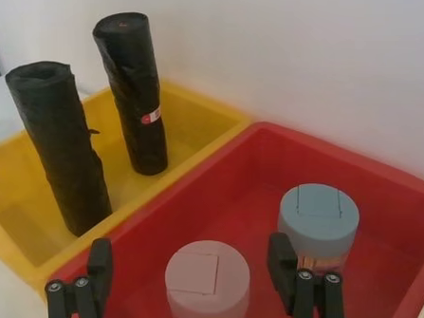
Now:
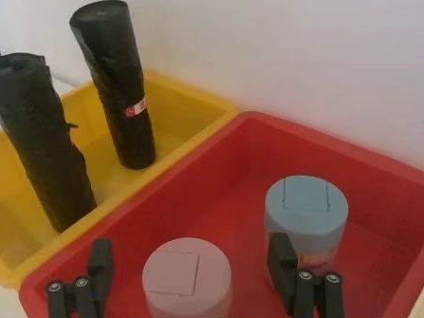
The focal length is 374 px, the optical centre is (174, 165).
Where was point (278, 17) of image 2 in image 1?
[292, 33]
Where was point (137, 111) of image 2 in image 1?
[152, 119]
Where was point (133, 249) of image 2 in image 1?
[149, 251]
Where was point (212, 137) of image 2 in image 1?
[226, 145]
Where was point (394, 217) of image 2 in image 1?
[400, 226]
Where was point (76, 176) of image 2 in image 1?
[95, 180]
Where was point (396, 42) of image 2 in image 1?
[406, 59]
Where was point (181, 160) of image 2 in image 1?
[197, 167]
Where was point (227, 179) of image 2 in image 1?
[238, 187]
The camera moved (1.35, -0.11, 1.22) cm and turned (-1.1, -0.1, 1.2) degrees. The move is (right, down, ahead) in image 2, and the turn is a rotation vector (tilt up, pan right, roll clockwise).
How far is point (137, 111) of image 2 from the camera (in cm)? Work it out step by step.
In image 1: (152, 119)
Lens distortion: small
Corrected for the turn = (152, 119) rotated by (1.1, 0.1, -1.2) degrees = (152, 112)
Disparity in x = 152 - 137 = 15 px
Pixels from centre = 152 - 174 = -22 px
Depth = (focal length * move right - pixels from centre * move ahead) / disparity = (374 * 1.35 - (-22) * 1.22) / 15 = (504.9 - (-26.84)) / 15 = 531.74 / 15 = 35.4 cm
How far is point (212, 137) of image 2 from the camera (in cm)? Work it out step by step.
In image 1: (226, 145)
Lens distortion: small
Corrected for the turn = (226, 145) rotated by (1.1, 0.1, -1.2) degrees = (226, 137)
Disparity in x = 226 - 212 = 14 px
Pixels from centre = 226 - 174 = 52 px
Depth = (focal length * move right - pixels from centre * move ahead) / disparity = (374 * 1.35 - 52 * 1.22) / 14 = (504.9 - 63.44) / 14 = 441.46 / 14 = 31.5 cm
